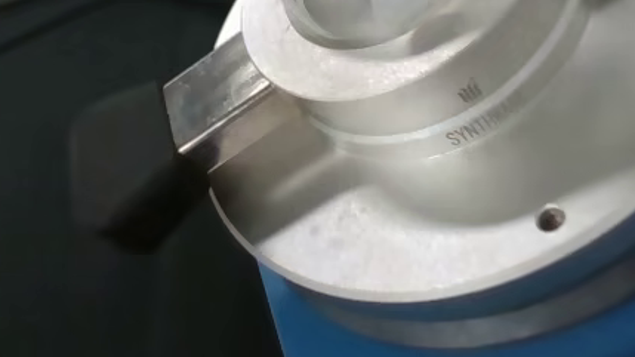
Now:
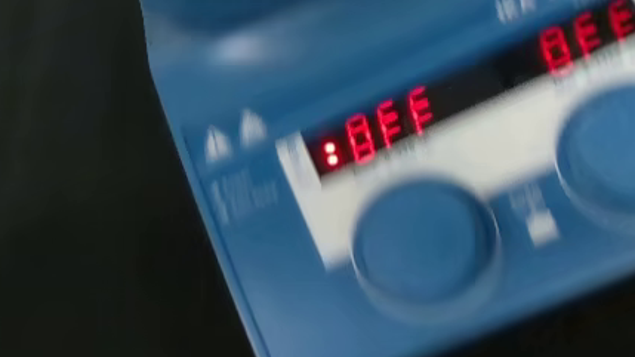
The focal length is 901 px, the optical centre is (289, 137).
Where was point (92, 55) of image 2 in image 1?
out of view
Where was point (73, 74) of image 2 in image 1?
out of view
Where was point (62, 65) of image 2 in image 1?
out of view
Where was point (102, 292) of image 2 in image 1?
out of view
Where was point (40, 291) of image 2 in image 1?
out of view
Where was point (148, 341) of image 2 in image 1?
out of view
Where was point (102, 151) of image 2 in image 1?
out of view
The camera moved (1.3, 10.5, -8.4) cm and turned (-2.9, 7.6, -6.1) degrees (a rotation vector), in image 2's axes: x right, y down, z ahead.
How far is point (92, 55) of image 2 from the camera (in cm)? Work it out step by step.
Match in image 1: out of view, so can't triangulate
Depth ≈ 38.8 cm
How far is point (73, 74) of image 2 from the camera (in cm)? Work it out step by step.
Match in image 1: out of view, so can't triangulate
Depth ≈ 38.7 cm
